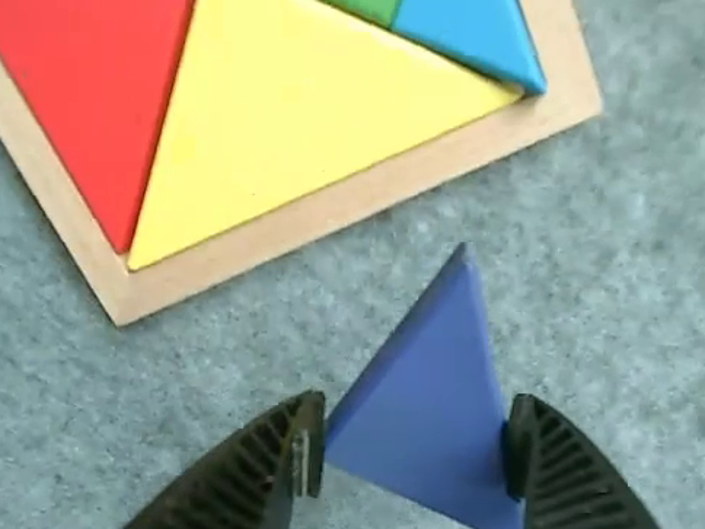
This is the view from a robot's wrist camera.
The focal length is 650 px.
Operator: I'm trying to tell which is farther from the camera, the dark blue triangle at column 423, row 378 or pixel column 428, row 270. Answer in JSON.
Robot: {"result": "pixel column 428, row 270"}
